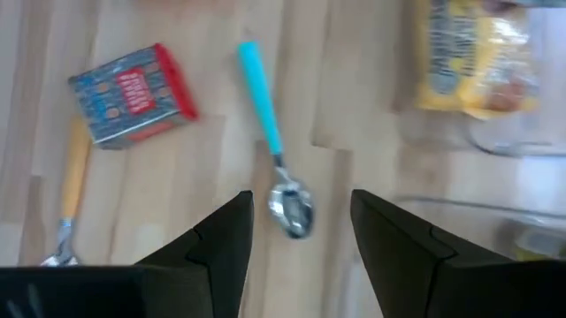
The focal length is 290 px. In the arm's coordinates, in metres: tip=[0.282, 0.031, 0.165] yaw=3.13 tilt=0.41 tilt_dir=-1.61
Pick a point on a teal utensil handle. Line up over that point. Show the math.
Teal utensil handle: at (248, 49)
Going straight down, the gripper lands at: (290, 185)
Offset right in the image ≈ -0.039 m
Offset up in the image ≈ 0.129 m
Image right, in the arm's axes = (cos(yaw), sin(yaw)) = (cos(3.13), sin(3.13)) = (-1.000, 0.012)
Image up, in the arm's axes = (-sin(yaw), cos(yaw)) = (-0.012, -1.000)
Move = offset right · image right + offset up · image up = -0.039 · (-1.000, 0.012) + 0.129 · (-0.012, -1.000) = (0.037, -0.129) m
Goal = tip + move = (0.282, 0.031) + (0.037, -0.129) = (0.319, -0.098) m
Distance to move = √(0.037² + (-0.129)²) = 0.134 m
Lined up to begin with (within 0.02 m)? 0.134 ≥ 0.02, so no
